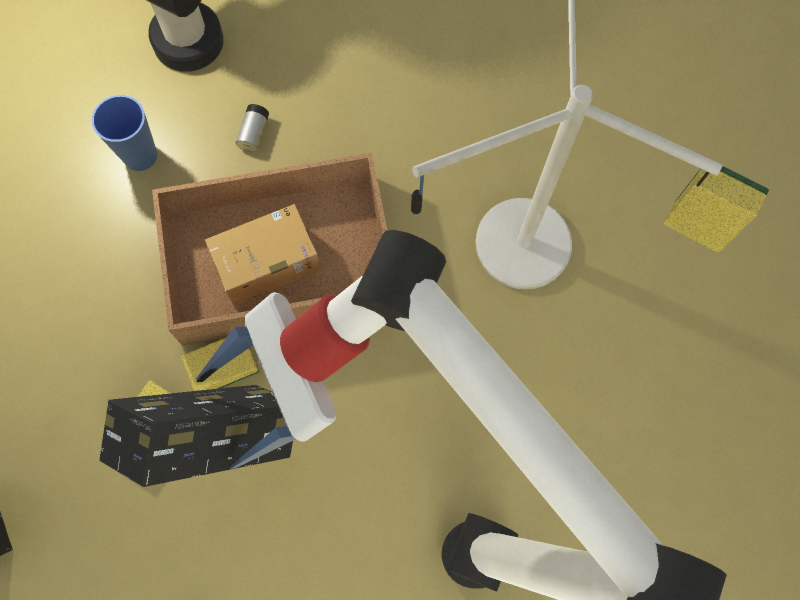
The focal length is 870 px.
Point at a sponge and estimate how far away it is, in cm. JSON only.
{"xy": [716, 208], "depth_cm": 89.4}
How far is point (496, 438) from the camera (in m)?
0.703
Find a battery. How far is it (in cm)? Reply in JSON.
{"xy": [252, 128], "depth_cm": 124.7}
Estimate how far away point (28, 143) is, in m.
1.272
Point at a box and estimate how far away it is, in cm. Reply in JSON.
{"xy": [263, 254], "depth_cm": 115.0}
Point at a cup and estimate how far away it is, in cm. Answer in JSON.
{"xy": [120, 125], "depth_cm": 122.6}
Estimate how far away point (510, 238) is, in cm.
121.9
